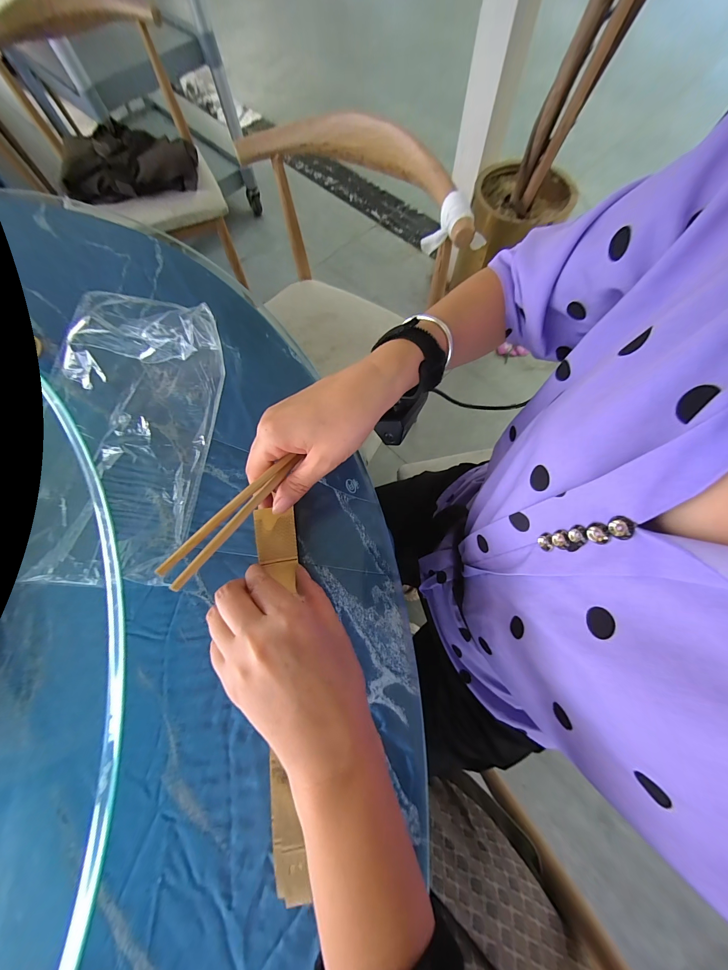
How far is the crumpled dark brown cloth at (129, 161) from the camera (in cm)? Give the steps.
Endpoints: (61, 164), (199, 164)
Physical size ≈ 40.0 cm
Size in pixels = 199 - 61 = 138 px
Focal length ≈ 320 px
Distance from the camera = focal length * physical size / size in pixels = 320 * 40.0 / 138 = 92.8 cm
